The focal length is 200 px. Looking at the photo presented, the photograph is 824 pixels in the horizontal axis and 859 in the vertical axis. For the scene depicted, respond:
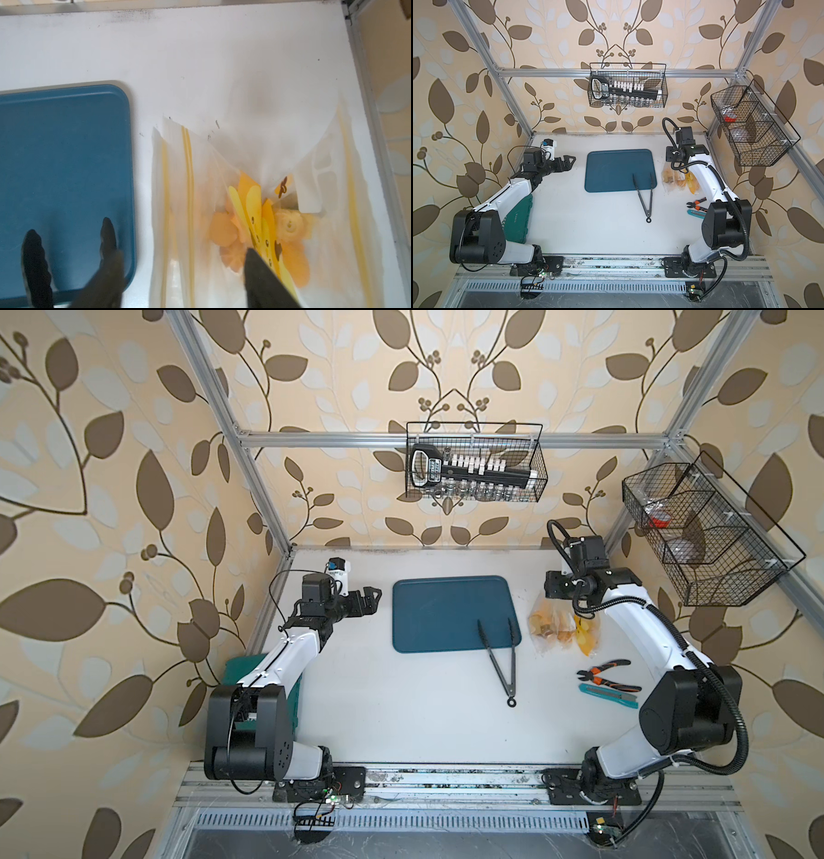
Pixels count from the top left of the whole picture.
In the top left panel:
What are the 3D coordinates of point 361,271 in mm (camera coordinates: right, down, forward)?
(199, 142, 292)

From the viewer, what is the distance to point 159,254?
10.42 inches

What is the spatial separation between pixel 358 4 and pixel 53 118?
51.5 centimetres

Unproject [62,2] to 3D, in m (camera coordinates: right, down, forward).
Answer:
(-0.254, -0.250, 0.316)

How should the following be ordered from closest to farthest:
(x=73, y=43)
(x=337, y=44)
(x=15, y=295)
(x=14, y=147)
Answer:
(x=15, y=295) → (x=14, y=147) → (x=73, y=43) → (x=337, y=44)

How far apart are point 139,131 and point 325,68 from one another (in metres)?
0.304

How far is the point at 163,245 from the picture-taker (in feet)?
0.875

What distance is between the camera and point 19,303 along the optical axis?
230 mm

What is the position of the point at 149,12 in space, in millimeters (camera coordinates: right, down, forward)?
(-98, -230, 330)

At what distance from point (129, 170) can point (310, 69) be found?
315mm

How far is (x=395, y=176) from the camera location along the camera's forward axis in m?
0.333

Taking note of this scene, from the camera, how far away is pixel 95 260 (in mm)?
250

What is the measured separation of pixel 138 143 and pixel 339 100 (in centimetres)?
31.0

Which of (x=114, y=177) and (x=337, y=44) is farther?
(x=337, y=44)

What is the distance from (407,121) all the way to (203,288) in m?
0.357

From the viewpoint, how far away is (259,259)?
91 millimetres

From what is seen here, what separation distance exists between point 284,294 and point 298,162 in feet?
0.841

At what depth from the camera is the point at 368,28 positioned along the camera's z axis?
0.349 meters

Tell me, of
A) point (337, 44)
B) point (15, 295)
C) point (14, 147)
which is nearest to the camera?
point (15, 295)

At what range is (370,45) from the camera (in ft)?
1.150

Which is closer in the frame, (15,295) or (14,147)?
(15,295)

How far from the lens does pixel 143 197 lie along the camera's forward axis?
274 mm

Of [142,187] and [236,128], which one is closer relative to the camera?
[142,187]
